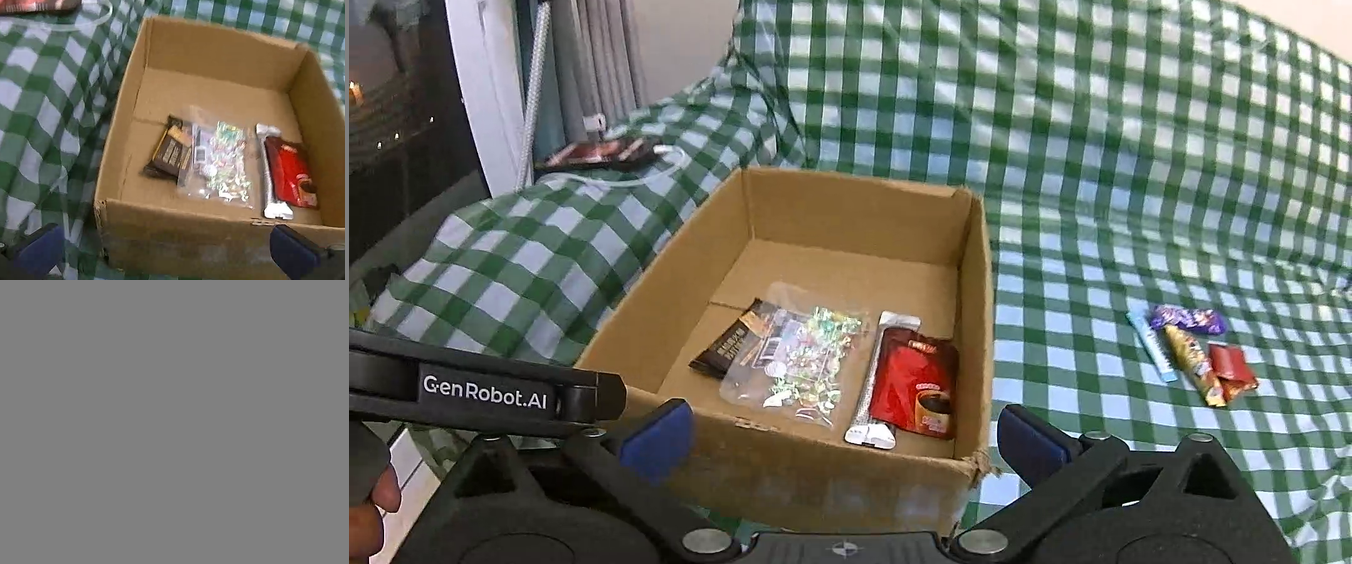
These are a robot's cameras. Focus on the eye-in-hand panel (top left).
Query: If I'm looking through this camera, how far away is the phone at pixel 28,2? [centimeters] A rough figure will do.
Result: approx. 39cm
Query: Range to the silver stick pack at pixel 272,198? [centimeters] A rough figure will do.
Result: approx. 38cm
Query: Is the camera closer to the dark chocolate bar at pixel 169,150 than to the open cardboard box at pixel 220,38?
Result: yes
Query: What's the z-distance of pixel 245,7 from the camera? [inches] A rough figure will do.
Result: approx. 26in
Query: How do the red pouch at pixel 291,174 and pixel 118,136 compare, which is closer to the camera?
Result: pixel 118,136
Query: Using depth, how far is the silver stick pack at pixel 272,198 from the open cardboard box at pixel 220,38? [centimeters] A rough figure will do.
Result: approx. 26cm
